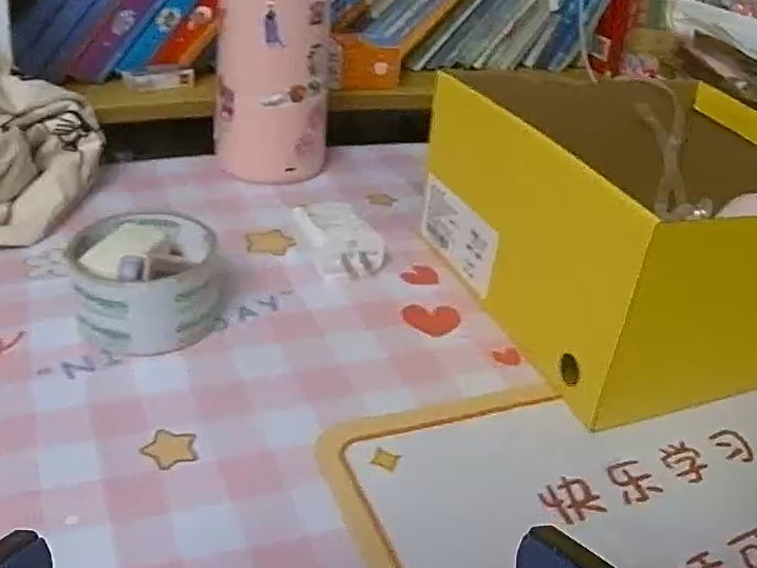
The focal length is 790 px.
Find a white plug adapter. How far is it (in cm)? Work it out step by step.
Position in the image: (341, 242)
Edge pixels: (303, 205), (372, 275)
Size in the image = √((372 - 303)² + (275 - 205)²) = 98 px
Real size ≈ 6.3 cm
Distance from the camera = focal length × real size / size in the image = 790 × 6.3 / 98 = 50.8 cm
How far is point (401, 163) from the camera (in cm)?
65.0
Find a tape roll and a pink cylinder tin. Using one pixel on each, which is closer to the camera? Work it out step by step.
Tape roll: at (146, 282), depth ≈ 39.4 cm
Pink cylinder tin: at (272, 71), depth ≈ 54.9 cm
Compare the depths: 39.4 < 54.9
Closer: tape roll
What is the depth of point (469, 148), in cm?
45.7
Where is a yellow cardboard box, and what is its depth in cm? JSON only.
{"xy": [708, 295], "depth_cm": 34.7}
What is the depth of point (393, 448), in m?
0.37
